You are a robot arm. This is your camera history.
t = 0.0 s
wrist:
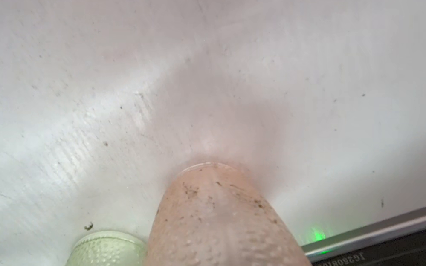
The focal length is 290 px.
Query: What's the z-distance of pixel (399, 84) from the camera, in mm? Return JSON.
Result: {"result_mm": 151}
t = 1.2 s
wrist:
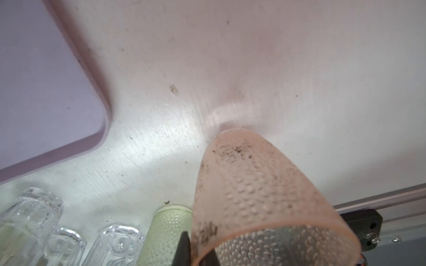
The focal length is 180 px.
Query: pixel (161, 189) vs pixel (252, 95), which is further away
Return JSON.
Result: {"result": "pixel (161, 189)"}
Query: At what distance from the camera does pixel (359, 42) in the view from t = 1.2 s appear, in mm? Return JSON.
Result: {"result_mm": 143}
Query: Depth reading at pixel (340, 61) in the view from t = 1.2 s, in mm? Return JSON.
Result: {"result_mm": 148}
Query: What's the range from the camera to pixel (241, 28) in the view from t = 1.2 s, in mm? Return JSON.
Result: {"result_mm": 129}
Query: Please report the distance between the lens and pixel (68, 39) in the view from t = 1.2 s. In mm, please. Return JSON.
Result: {"result_mm": 114}
